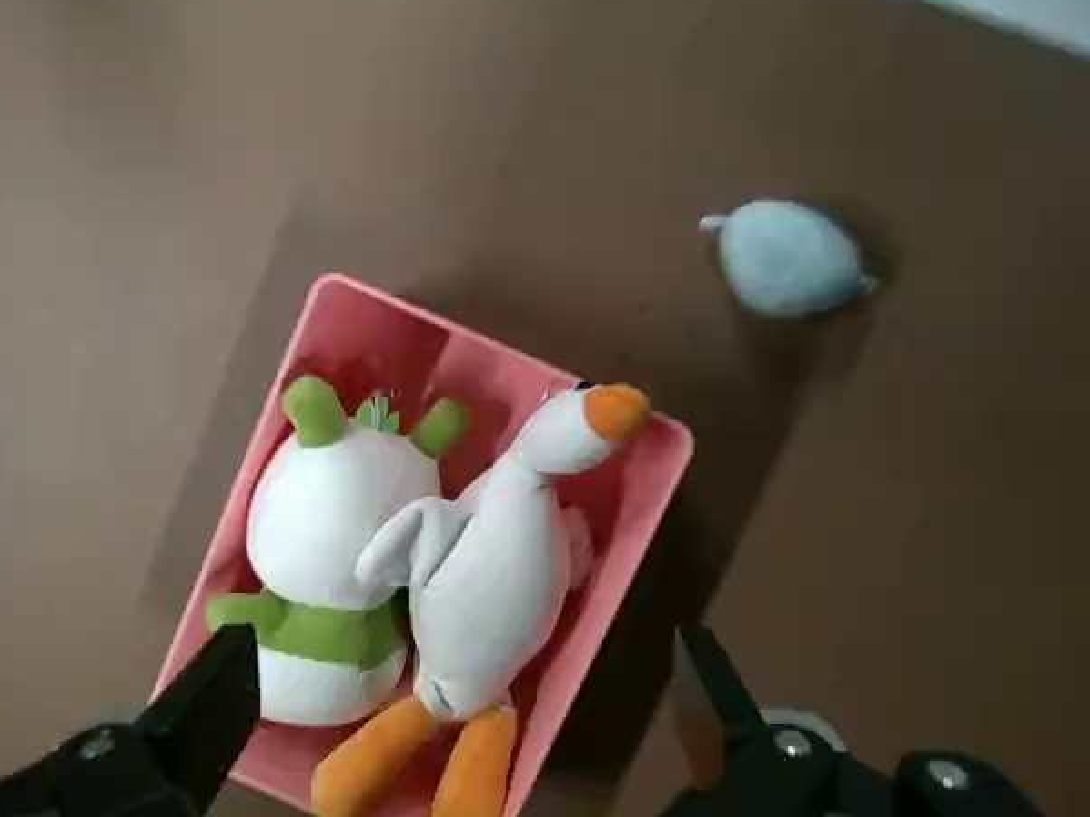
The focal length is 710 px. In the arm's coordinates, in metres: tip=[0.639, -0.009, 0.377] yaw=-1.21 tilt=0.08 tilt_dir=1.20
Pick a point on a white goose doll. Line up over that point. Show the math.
White goose doll: at (484, 564)
Where the gripper would land: (525, 447)
Offset right in the picture ≈ -0.025 m
Offset up in the picture ≈ -0.071 m
Picture right, in the arm's axes = (cos(yaw), sin(yaw)) = (cos(-1.21), sin(-1.21)) = (0.353, -0.936)
Picture up, in the arm's axes = (-sin(yaw), cos(yaw)) = (0.936, 0.353)
Move = offset right * picture right + offset up * picture up = -0.025 * (0.353, -0.936) + (-0.071) * (0.936, 0.353) = (-0.075, -0.002) m
Target = tip + move = (0.639, -0.009) + (-0.075, -0.002) = (0.564, -0.011) m
Length of the move = sqrt((-0.075)^2 + (-0.002)^2) = 0.075 m
Lined up before moving (within 0.02 m)? 0.075 >= 0.02, so no
